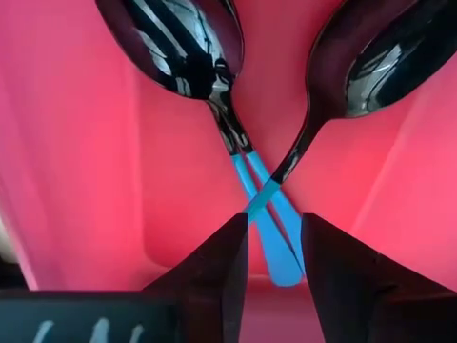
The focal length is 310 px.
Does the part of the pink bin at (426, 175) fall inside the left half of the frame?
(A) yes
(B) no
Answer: B
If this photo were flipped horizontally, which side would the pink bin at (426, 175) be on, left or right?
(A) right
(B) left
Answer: B
